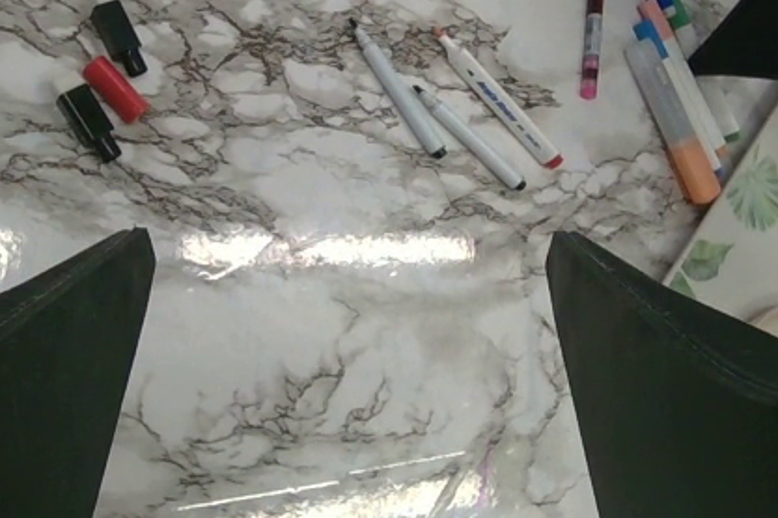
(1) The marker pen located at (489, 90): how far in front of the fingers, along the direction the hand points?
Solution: 217 mm.
